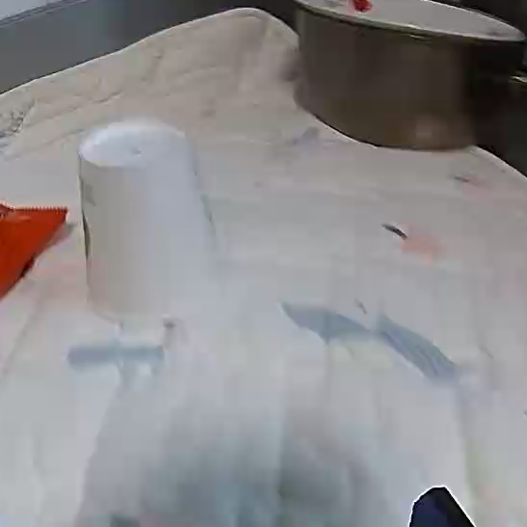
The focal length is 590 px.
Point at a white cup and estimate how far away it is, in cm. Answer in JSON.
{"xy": [149, 245], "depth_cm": 26.7}
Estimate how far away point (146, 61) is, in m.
0.475
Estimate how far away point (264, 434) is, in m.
0.237
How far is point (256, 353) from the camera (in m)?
0.270
